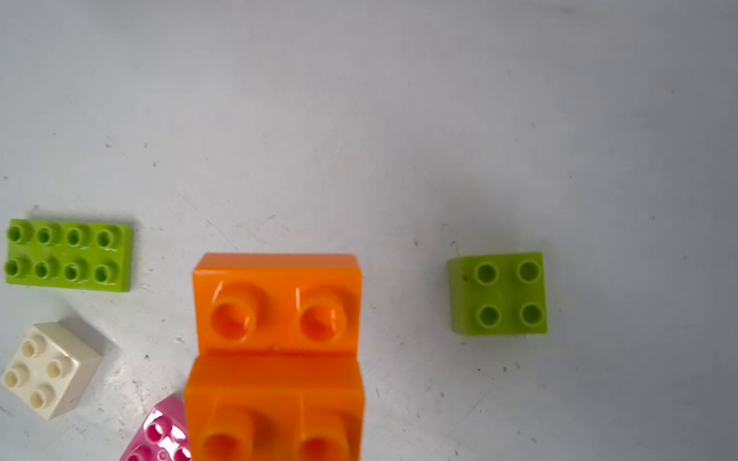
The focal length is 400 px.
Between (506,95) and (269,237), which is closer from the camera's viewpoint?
(269,237)

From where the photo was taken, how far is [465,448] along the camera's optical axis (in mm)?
186

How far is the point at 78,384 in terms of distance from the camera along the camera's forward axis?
161 mm

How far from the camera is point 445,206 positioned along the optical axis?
0.666 feet

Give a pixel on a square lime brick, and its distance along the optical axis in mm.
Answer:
[497, 293], 179 mm

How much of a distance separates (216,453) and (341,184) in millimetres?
147

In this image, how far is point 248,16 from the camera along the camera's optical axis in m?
0.207

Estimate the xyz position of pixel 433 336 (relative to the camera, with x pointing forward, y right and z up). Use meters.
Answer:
(0.193, 0.028, -0.046)

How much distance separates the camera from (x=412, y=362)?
0.190 meters

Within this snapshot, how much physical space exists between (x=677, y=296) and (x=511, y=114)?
103mm

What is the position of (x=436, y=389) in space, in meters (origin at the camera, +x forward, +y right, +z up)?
(0.189, 0.030, -0.068)

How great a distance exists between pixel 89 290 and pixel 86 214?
0.122 ft

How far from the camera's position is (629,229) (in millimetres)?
210

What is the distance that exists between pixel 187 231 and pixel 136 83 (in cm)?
7.8

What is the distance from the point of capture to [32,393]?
0.481 feet

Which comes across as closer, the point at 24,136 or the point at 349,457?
the point at 349,457

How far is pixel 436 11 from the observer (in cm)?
21.7

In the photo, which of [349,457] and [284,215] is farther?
[284,215]
